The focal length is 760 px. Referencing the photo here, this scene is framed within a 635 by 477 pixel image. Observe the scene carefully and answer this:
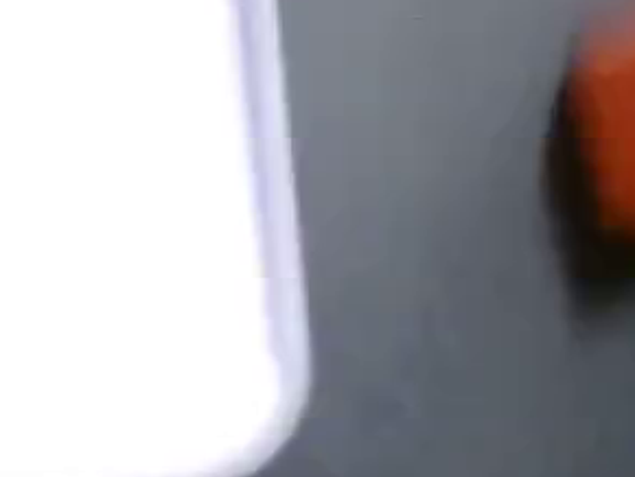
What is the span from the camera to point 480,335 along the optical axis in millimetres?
107

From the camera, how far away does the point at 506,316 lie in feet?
0.351

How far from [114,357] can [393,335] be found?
0.123 ft

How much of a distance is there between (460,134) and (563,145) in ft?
0.044

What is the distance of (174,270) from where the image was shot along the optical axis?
97mm

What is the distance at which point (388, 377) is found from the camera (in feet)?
0.344

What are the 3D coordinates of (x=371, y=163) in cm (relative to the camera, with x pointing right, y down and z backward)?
(0.7, -0.9, -10.0)

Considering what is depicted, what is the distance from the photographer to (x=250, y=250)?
98 mm

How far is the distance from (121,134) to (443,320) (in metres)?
0.049

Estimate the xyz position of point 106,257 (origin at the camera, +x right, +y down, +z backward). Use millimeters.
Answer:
(-27, 2, -94)

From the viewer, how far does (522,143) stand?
4.08 inches

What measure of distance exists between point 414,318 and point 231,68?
0.040 metres

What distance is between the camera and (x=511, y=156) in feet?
0.340

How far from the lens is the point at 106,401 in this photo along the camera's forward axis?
0.097 metres

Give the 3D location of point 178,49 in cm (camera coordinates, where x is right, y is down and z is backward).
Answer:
(-1.7, -2.2, -9.3)

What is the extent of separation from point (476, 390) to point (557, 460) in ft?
0.055

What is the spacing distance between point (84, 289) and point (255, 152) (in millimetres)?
28

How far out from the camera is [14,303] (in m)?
0.092
